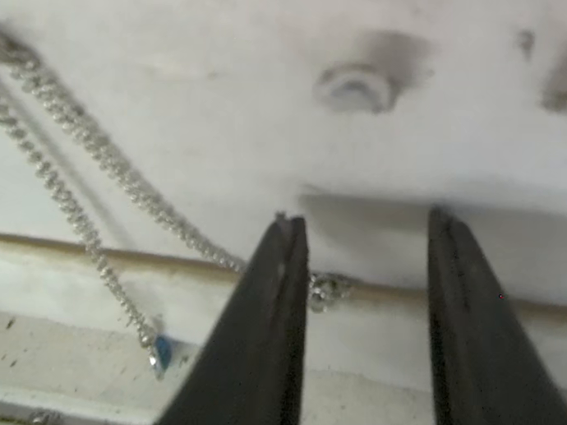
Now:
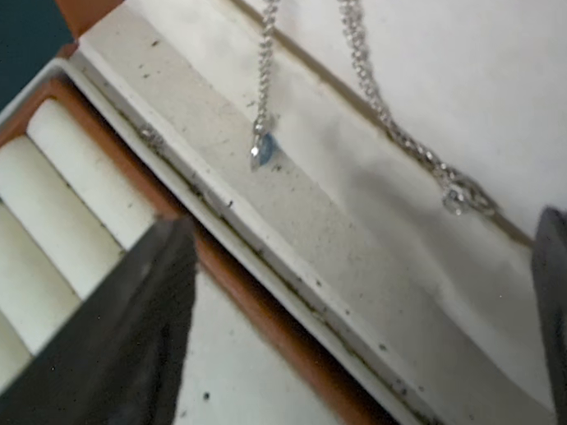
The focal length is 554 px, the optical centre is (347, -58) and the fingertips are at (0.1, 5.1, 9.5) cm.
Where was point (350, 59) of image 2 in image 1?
[183, 242]
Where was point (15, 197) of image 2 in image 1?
out of view
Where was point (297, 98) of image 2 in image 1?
[164, 294]
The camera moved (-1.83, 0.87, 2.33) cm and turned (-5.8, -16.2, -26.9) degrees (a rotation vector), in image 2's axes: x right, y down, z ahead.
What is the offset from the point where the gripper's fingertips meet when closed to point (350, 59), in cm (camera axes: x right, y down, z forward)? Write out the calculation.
In image 1: (183, 242)
Lens distortion: small, but non-square pixels can throw off triangulation
Depth ≈ 9.9 cm
Right of the camera = (x - centre x) · depth / focal length = (350 - 347) · 9.9 / 554 = 0.1 cm
Down from the camera = (y - centre y) · depth / focal length = (59 - (-58)) · 9.9 / 554 = 2.1 cm
From the fingertips = (right, down, depth) - fingertips = (0.1, 2.1, 9.9) - (0.1, 5.1, 9.5) = (0.0, -3.0, 0.4) cm
Is that point where the fingertips would close? no
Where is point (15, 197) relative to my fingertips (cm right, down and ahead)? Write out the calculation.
In image 1: out of view, so can't triangulate
Depth ≈ 14.8 cm
Right of the camera ≈ -8.9 cm
Down from the camera ≈ 6.4 cm
From the fingertips = (right, down, depth) - fingertips = (-8.9, 6.4, 14.8) - (0.1, 5.1, 9.5) = (-9.0, 1.3, 5.3) cm
Is that point where the fingertips would close? no
